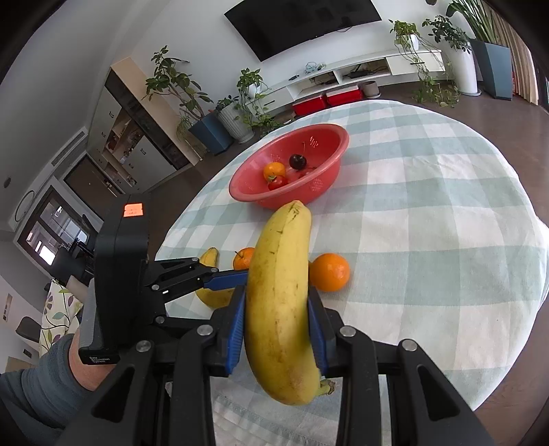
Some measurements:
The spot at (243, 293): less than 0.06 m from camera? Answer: No.
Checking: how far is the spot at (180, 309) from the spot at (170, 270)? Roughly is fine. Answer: ~0.13 m
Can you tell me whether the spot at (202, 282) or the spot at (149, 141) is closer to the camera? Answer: It's the spot at (202, 282).
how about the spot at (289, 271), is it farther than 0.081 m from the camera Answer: Yes.
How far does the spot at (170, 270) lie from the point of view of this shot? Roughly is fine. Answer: The depth is 0.19 m.
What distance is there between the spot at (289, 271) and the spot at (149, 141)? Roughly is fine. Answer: Straight line: 3.88 m.
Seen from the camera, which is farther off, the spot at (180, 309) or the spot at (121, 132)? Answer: Probably the spot at (121, 132).
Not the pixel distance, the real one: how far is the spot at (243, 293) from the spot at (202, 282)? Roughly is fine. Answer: Close to 0.10 m.
